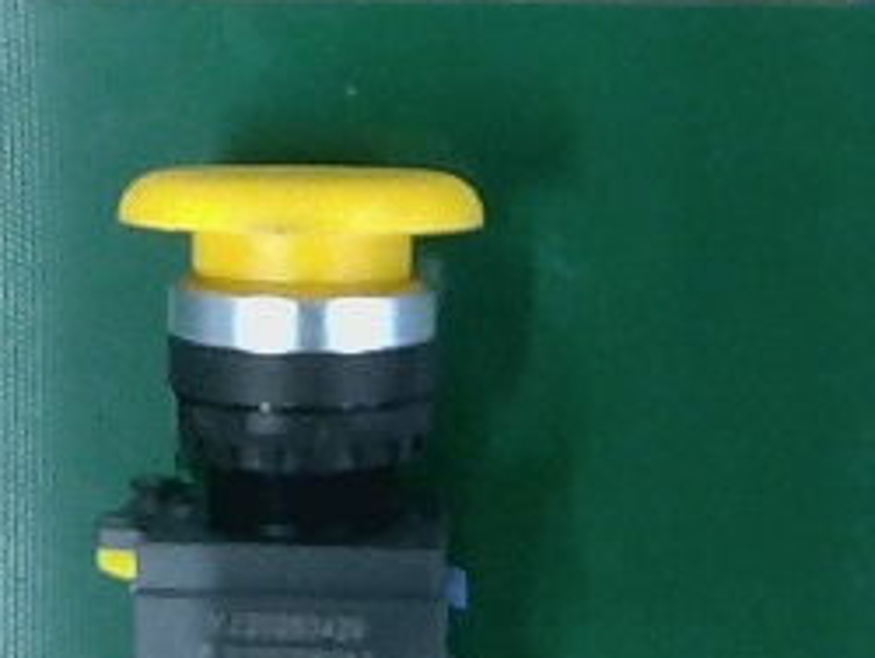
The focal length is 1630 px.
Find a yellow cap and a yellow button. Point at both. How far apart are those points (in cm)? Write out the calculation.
Yellow cap: at (295, 197), depth: about 17.8 cm
Yellow button: at (288, 572), depth: about 17.6 cm
Offset across the image: about 4.1 cm
Depth offset = 17.8 - 17.6 = 0.2 cm
Distance = sqrt(offset across the image^2 + depth offset^2) = sqrt(4.1^2 + 0.2^2) = 4.1 cm
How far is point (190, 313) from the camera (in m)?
0.181
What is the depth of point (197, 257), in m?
0.184
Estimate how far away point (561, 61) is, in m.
0.196
